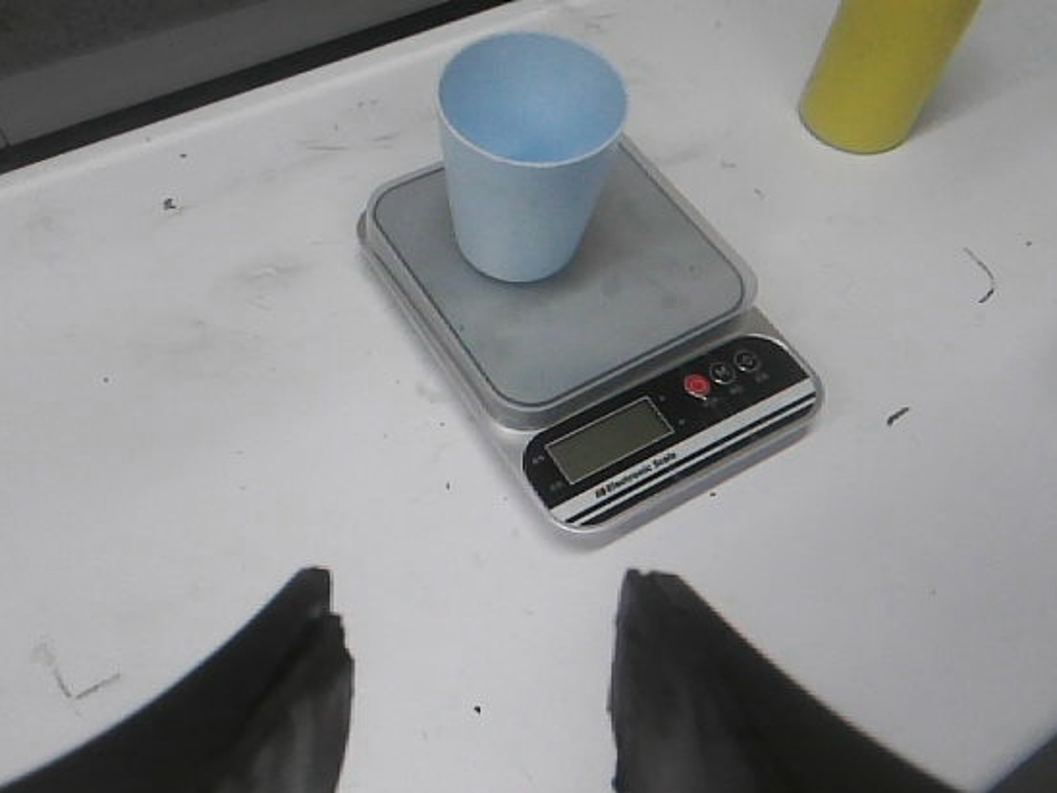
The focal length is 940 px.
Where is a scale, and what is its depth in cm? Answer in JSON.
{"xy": [627, 381], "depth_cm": 41.6}
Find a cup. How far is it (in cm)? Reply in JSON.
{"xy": [533, 105], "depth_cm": 40.7}
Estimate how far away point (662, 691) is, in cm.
10.4
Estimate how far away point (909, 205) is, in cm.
51.9
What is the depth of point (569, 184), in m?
0.362
